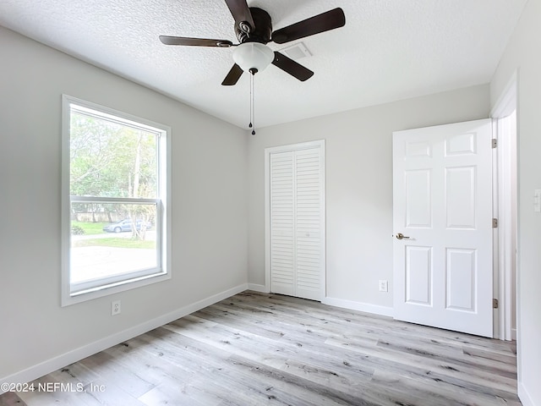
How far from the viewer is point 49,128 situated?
206 cm

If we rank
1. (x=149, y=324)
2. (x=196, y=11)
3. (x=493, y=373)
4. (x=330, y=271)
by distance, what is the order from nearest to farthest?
(x=196, y=11), (x=493, y=373), (x=149, y=324), (x=330, y=271)

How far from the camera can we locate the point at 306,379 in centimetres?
197

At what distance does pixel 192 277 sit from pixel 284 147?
2.14 meters

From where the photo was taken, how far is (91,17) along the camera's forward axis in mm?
1740

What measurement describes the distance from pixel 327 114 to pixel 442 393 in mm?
3005

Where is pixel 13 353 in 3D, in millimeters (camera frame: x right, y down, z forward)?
(-1777, 1040, 1869)

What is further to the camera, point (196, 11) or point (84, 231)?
point (84, 231)

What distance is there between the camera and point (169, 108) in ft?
9.83

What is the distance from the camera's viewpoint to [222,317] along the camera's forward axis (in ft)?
10.1

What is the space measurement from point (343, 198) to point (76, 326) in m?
2.98

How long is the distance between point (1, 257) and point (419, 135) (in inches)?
147

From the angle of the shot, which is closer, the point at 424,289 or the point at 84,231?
the point at 84,231

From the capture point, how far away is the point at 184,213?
3.16 metres

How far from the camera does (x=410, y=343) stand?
97.0 inches

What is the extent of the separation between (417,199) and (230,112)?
244 cm

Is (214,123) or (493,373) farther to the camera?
(214,123)

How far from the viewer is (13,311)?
6.15ft

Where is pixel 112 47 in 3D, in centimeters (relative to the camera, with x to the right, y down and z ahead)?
(-121, -119, 207)

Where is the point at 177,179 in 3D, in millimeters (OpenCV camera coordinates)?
(-1062, -264, 3068)

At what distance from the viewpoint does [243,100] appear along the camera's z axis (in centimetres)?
307

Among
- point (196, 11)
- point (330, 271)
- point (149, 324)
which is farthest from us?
point (330, 271)

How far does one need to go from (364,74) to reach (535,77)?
124 centimetres
